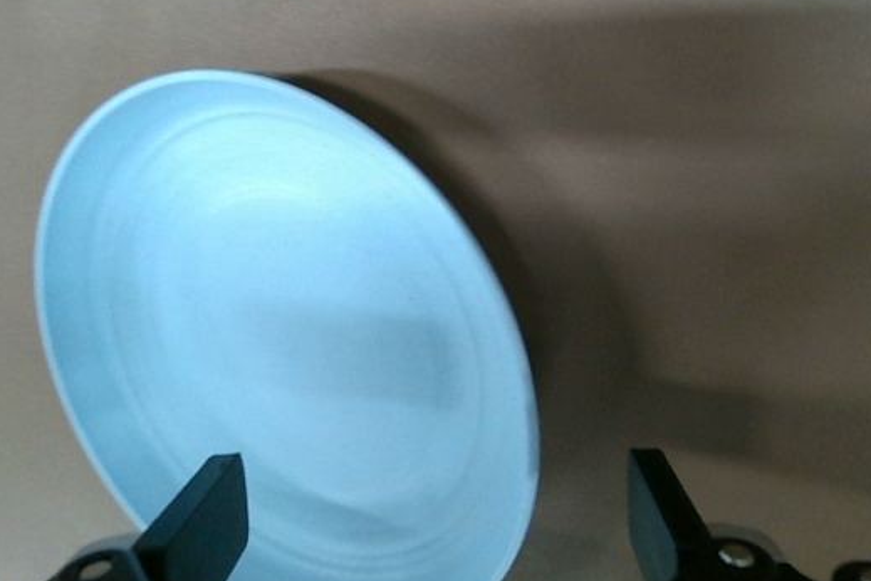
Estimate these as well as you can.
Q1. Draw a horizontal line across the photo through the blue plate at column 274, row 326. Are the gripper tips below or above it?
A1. Below.

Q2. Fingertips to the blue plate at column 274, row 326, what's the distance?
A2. 9.9cm.

